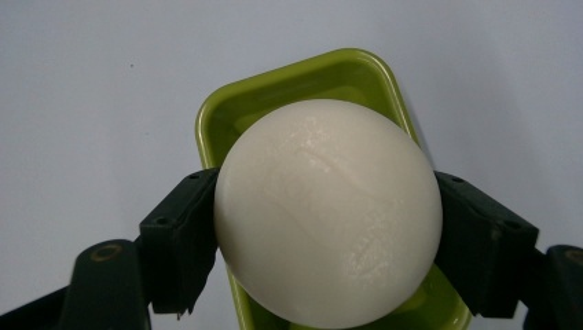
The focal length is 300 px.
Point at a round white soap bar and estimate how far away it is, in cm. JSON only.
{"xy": [329, 202], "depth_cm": 7.2}
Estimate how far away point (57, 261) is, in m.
0.171
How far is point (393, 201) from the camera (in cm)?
7.3
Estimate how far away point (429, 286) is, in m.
0.126
